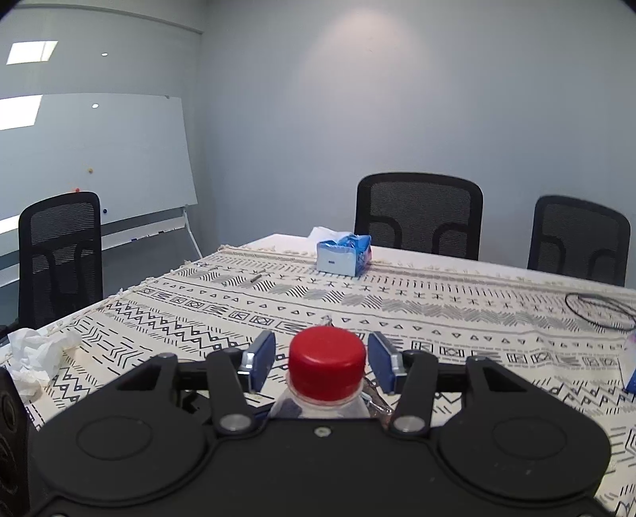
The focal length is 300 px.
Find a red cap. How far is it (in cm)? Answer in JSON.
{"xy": [328, 358], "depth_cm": 10.3}
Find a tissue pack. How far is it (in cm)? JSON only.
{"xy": [348, 255], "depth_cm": 68.8}
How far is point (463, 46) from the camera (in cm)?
121.4
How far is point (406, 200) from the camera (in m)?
1.007
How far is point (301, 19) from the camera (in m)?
1.542
